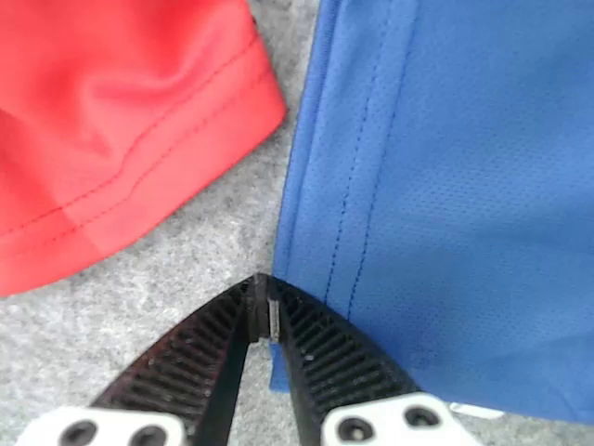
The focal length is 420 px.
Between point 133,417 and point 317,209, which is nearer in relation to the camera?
point 133,417

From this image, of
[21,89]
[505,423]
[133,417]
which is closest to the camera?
[133,417]

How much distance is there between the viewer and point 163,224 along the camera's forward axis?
4.81 inches

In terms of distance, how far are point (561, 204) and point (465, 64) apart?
45 mm

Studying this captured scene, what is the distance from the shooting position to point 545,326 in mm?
120

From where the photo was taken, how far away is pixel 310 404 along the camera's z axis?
0.267 feet

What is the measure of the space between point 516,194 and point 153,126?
9.5cm

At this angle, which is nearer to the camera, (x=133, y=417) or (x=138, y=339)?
(x=133, y=417)

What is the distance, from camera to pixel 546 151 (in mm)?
109

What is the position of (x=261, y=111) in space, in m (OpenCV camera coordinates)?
(-0.009, -0.028, 0.105)

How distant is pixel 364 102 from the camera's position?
4.22 inches

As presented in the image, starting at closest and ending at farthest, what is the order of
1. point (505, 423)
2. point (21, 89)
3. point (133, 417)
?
1. point (133, 417)
2. point (21, 89)
3. point (505, 423)

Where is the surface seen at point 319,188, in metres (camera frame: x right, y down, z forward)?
(0.006, -0.010, 0.113)

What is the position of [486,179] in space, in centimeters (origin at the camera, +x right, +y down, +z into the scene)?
(5.0, -1.2, 11.1)

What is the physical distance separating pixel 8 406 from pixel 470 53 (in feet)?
0.570

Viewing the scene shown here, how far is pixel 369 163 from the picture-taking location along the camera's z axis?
4.33 inches

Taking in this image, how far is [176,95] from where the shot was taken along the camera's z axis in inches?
4.04

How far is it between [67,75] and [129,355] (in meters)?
0.083

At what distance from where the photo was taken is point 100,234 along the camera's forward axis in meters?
0.114

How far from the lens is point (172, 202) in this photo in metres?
0.109

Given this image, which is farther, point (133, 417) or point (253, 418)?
point (253, 418)

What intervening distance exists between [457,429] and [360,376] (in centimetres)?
2.1
